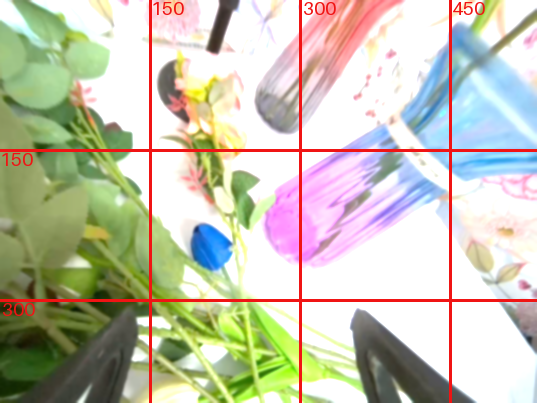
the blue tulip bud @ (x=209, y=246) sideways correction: left 3.2 cm
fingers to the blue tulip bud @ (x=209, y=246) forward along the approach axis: 9.9 cm
